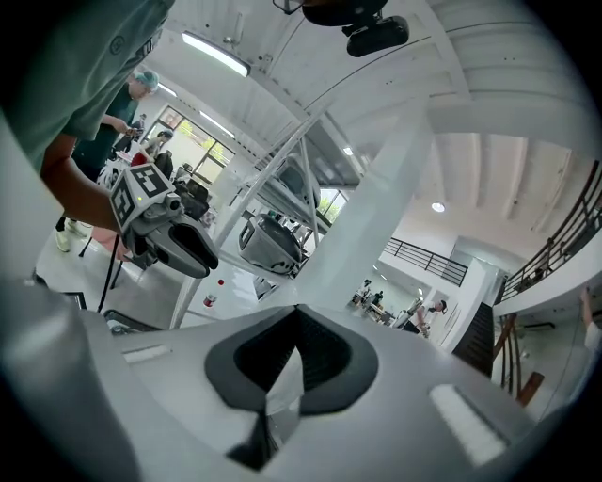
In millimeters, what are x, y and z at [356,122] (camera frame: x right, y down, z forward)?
(727, -1496, 1477)

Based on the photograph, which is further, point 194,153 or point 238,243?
point 194,153

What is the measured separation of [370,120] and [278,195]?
159.7 cm

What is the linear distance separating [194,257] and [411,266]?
5.75 m

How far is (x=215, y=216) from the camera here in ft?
8.44

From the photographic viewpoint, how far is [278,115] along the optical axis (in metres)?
2.14

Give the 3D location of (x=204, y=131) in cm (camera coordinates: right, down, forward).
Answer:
(-356.1, -400.0, 398.1)

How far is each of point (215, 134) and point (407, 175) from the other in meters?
6.18

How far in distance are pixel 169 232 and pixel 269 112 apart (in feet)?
10.29

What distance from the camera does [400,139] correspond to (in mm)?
678

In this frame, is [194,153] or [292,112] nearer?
[292,112]

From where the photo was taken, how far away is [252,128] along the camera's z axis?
304.1 cm

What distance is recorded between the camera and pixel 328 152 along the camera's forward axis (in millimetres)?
857

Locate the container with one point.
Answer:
(280, 391)

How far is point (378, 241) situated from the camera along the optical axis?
68.3 cm

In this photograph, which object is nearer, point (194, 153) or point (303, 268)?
point (303, 268)

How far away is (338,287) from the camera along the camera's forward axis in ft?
2.11

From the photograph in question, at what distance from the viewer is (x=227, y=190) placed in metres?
4.71
